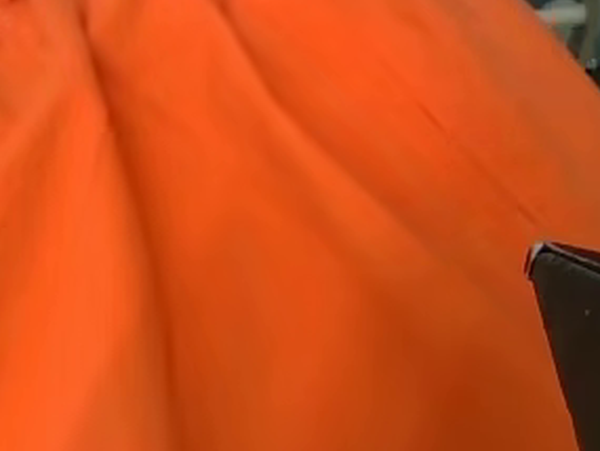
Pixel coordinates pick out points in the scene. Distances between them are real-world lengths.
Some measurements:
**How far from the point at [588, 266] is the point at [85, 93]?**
~5.7 inches

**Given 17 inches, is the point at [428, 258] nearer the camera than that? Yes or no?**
yes

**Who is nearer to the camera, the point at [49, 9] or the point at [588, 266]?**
the point at [588, 266]

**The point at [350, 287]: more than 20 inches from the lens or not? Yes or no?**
no

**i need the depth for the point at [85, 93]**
~8.2 inches

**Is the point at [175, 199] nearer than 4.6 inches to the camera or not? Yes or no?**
no

